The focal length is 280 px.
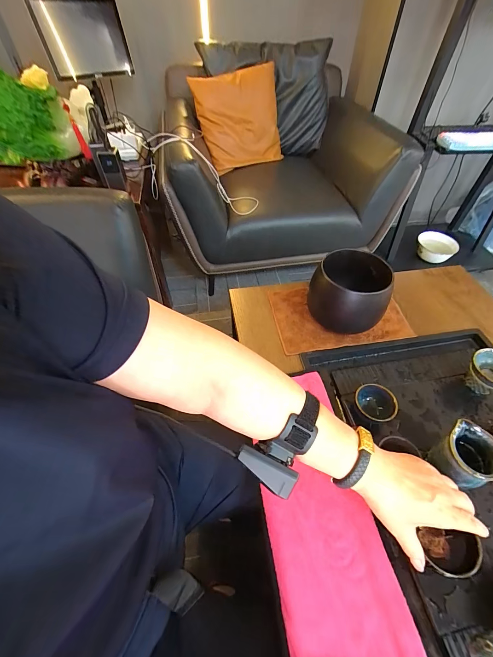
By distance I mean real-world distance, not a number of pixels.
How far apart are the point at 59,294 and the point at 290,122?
5.625 ft

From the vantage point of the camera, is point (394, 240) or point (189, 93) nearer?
point (189, 93)

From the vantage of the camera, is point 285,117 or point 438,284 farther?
point 285,117

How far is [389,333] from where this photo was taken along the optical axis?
554mm

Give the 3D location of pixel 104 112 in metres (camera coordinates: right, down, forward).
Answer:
(-0.592, -0.903, 1.259)

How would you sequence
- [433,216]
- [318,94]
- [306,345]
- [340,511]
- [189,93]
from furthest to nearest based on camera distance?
[433,216]
[318,94]
[189,93]
[306,345]
[340,511]

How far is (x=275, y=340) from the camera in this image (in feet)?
1.78

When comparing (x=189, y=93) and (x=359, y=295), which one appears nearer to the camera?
(x=359, y=295)

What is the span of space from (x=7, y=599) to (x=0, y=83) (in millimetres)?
1091

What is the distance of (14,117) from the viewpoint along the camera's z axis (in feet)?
2.56

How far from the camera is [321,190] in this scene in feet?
4.75

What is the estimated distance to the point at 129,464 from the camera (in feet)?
0.71

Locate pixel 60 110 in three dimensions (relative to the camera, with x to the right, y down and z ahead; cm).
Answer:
(-52.7, -61.6, 85.9)

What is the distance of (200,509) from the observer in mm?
445

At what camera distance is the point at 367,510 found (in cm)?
34.5

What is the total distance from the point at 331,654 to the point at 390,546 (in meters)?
0.14

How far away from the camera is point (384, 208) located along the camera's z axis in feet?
4.13

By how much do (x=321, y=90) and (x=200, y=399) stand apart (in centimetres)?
170.0

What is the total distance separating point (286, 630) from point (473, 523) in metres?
0.23

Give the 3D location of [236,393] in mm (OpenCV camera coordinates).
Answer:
(-9, 63, 266)

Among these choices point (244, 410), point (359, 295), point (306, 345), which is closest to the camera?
point (244, 410)

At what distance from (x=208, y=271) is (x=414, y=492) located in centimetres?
111.7

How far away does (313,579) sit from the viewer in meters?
0.31
